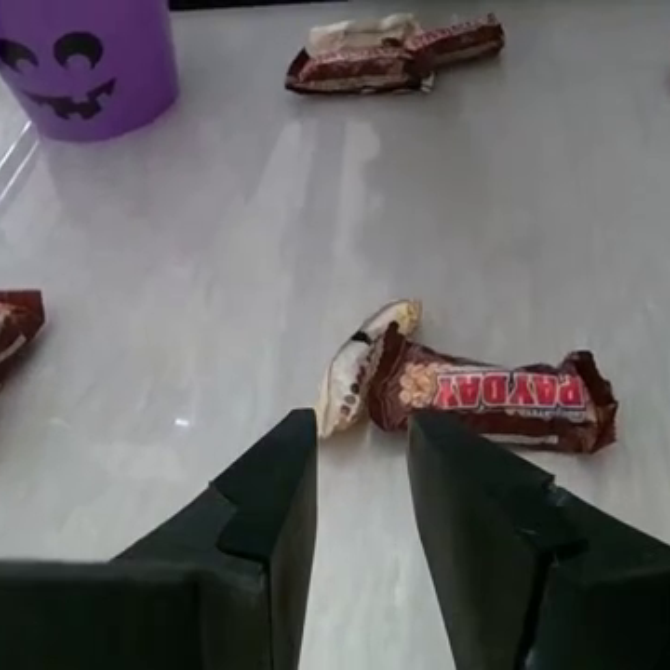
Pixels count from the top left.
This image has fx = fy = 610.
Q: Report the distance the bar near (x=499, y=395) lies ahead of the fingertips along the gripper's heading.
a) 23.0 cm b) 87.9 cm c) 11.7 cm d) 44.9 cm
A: c
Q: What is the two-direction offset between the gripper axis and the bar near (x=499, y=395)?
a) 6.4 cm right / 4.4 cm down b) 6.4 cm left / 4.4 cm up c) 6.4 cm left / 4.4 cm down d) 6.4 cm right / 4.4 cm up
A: a
